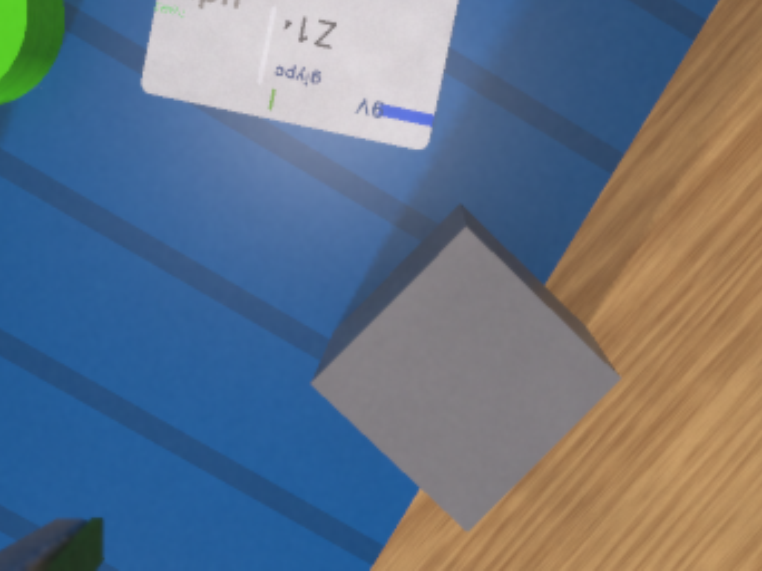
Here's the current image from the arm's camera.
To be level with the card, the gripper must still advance 14.7 cm.
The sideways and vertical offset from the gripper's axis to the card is 4.7 cm to the left and 8.4 cm up.
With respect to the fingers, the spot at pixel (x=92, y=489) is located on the left.
